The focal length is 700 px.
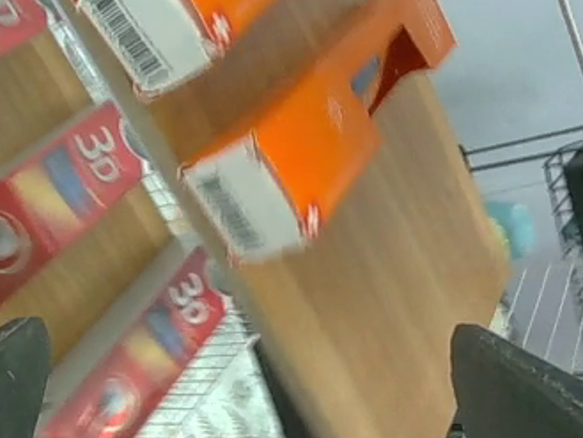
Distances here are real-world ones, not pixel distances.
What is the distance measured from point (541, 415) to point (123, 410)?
34.7 centimetres

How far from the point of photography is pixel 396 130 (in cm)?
31.9

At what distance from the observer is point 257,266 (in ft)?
0.75

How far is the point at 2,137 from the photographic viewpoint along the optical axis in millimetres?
422

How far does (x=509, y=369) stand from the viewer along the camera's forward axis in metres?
0.12

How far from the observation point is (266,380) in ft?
1.81

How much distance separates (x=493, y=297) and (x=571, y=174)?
0.24m

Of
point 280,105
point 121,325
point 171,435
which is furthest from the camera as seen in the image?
point 171,435

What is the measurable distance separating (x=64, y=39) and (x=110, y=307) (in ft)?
0.61

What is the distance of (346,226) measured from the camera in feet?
0.90

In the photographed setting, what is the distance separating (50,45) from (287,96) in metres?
0.31

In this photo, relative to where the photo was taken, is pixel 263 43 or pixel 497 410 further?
pixel 263 43

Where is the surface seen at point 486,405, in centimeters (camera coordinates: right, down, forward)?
(3.6, 3.4, 12.8)

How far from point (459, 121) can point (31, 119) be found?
516 mm

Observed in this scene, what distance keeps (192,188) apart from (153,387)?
26.1 centimetres

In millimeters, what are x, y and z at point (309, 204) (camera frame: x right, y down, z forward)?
(5, -4, 199)

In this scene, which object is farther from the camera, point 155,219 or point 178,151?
point 155,219

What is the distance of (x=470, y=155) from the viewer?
860mm

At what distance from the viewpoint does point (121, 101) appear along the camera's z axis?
207 mm

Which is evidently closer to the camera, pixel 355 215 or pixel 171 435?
pixel 355 215

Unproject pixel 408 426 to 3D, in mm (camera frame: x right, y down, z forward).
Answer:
(47, 85, 282)

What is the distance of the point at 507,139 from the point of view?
0.84m

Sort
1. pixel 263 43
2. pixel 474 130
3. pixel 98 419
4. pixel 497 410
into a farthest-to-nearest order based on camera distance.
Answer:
pixel 474 130, pixel 98 419, pixel 263 43, pixel 497 410
